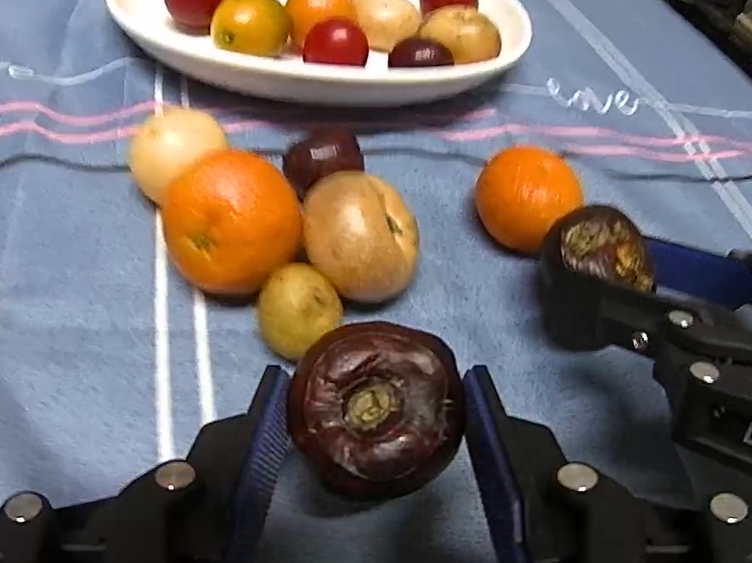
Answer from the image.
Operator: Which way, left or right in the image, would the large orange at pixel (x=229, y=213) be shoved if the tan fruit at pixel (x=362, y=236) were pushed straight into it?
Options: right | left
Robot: left
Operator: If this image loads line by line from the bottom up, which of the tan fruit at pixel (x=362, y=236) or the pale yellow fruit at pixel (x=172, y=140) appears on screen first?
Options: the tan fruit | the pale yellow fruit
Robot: the tan fruit
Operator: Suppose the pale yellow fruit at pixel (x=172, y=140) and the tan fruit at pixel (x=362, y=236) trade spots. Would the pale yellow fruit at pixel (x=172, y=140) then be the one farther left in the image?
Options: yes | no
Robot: no
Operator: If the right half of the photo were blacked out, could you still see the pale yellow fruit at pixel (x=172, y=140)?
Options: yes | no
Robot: yes
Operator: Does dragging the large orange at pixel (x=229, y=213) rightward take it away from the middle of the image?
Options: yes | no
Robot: no
